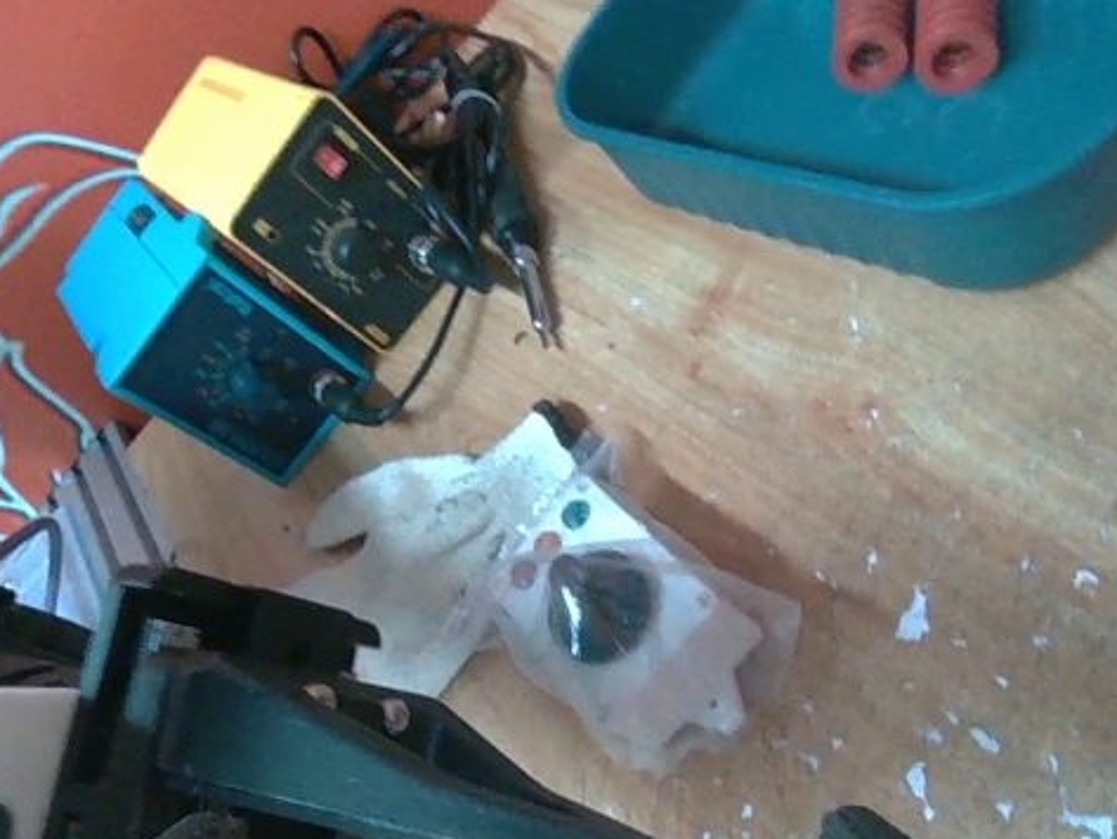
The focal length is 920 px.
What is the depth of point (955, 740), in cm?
27.3
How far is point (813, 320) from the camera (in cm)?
36.2
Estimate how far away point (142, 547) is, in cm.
57.1
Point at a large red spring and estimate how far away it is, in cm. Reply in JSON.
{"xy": [941, 20], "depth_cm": 34.7}
